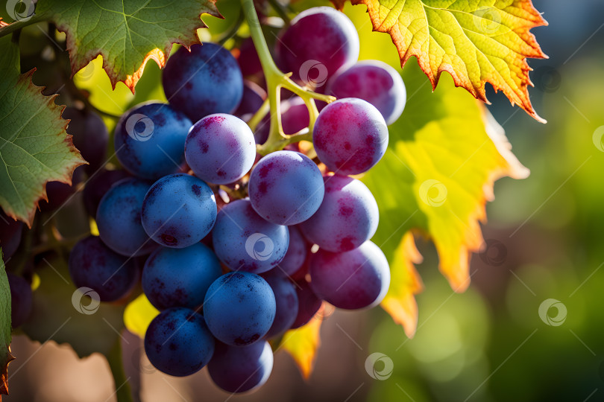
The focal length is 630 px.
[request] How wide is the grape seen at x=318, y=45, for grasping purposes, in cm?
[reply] 2.1 cm
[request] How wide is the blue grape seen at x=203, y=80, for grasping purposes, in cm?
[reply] 1.9 cm
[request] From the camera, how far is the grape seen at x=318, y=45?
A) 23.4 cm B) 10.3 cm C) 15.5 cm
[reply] C
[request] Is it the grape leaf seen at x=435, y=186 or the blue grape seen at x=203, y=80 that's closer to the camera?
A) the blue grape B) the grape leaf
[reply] A
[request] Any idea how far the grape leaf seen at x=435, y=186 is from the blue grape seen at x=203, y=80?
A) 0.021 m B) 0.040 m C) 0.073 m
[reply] C
